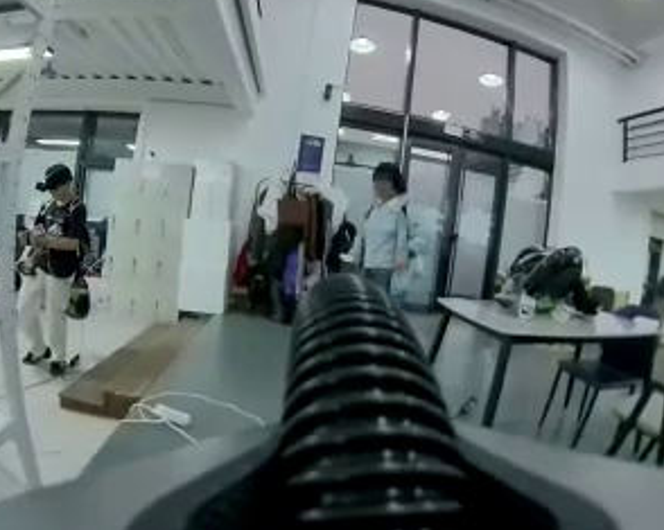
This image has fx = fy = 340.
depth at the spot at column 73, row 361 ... 247.3 cm.
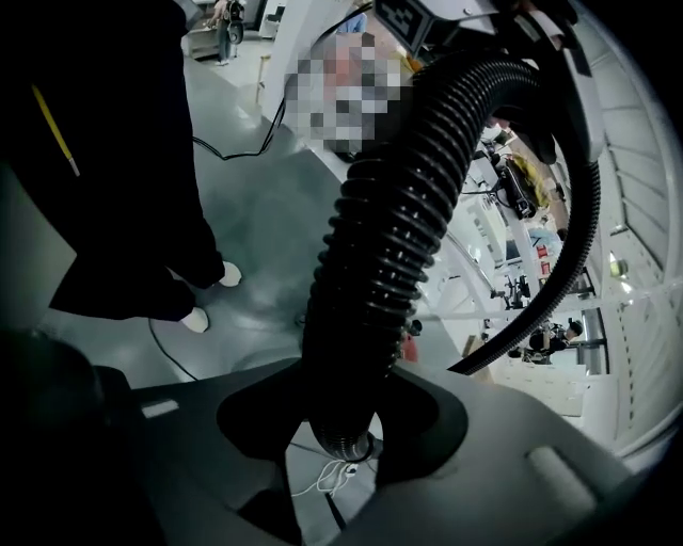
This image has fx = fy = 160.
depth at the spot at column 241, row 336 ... 64.9 cm.
